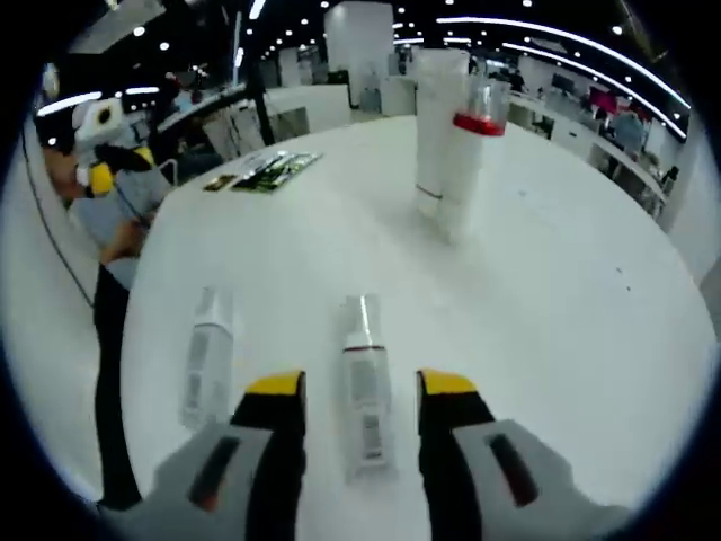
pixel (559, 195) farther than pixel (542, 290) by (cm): 11.7
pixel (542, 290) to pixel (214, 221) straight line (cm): 42.7
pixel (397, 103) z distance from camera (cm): 287.2
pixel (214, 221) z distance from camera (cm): 29.3
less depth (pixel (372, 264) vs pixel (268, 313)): pixel (268, 313)
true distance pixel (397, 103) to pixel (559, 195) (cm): 346.6
